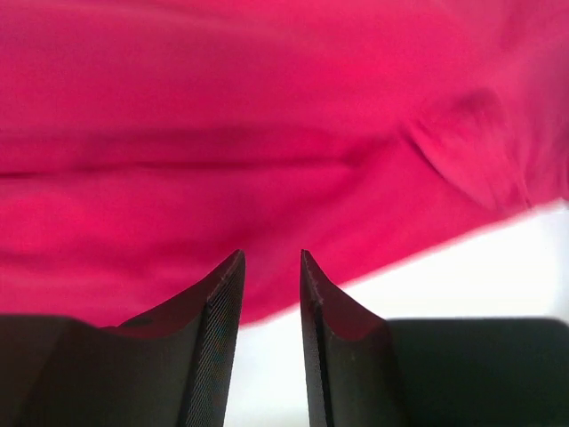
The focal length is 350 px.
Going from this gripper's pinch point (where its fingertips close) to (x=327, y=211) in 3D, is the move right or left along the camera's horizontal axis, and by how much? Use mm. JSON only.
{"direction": "right", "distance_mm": 36}

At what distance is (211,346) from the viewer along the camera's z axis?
0.273 ft

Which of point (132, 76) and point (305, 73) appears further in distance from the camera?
point (305, 73)

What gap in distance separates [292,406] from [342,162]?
0.220 m

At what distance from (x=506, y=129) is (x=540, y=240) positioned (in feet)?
0.617

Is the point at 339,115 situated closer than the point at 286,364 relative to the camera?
Yes

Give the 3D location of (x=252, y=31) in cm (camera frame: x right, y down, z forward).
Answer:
(-1.7, -9.7, 18.2)

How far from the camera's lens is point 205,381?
78mm

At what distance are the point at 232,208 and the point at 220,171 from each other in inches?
0.96

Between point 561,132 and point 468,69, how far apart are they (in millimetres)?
147

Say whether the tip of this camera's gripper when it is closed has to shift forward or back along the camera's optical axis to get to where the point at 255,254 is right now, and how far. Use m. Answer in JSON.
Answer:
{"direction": "forward", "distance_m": 0.081}

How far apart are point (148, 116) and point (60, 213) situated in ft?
0.217

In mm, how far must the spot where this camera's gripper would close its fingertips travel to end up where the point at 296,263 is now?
103

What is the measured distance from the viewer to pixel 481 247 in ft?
1.152

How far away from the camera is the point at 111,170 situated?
0.179m

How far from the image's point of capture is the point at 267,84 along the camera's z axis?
0.639ft

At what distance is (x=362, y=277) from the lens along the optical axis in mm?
289

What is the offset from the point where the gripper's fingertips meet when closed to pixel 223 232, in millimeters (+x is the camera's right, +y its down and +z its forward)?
(-32, -7, 67)

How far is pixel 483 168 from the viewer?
286 millimetres

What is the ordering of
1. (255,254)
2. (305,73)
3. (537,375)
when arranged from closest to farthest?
(537,375), (305,73), (255,254)

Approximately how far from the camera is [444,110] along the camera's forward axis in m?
0.255

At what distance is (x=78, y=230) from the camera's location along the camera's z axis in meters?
0.182

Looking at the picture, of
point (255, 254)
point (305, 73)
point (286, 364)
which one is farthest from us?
point (286, 364)

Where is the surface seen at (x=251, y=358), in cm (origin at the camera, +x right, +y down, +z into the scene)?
(-2.6, 11.0, 27.0)

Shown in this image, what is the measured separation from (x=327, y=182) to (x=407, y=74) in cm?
9.0

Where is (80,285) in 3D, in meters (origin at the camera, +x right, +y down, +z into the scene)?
(-0.112, 0.038, 0.191)

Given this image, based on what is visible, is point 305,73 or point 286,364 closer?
point 305,73
